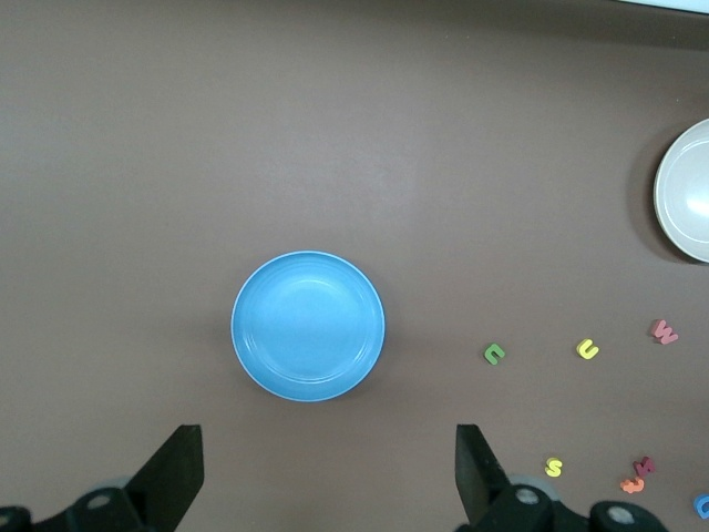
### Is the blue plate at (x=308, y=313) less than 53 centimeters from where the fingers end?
Yes

